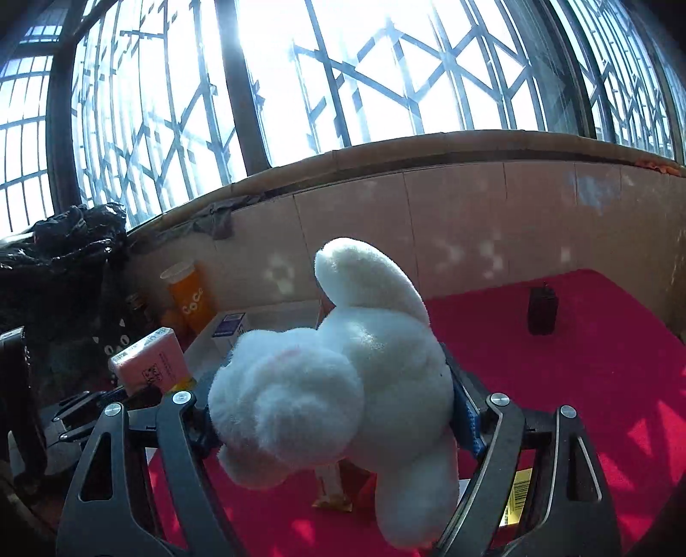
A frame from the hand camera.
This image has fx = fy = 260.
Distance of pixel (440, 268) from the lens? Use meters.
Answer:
0.477 m
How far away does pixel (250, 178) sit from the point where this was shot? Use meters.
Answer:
0.476 m
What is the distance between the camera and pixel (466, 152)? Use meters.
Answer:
0.419 m
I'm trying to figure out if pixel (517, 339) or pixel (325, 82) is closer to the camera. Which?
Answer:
pixel (517, 339)
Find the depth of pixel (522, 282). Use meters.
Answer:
0.459 m
